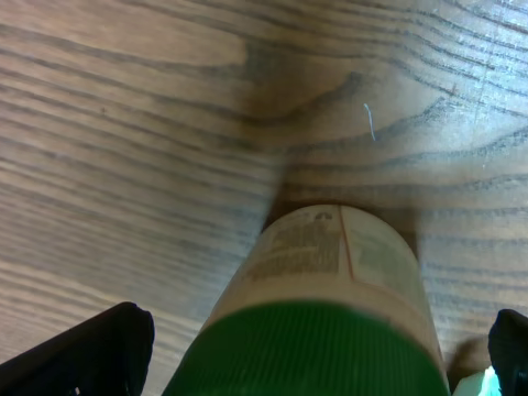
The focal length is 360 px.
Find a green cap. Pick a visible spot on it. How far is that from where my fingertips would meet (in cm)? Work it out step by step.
Where the fingertips would meet: pixel (313, 325), depth ≈ 9.5 cm
Green cap: pixel (292, 347), depth ≈ 6.4 cm
Forward = object depth − fingertip depth = 6.4 − 9.5 = -3.1 cm
Right of the fingertips ≈ -0.3 cm
Down from the fingertips ≈ -0.7 cm
Distance = √(forward² + right² + down²) = √((-3.1)² + (-0.3)² + (-0.7)²) = 3.2 cm
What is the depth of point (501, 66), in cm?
11.1
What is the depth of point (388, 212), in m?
0.13
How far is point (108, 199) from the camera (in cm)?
14.8
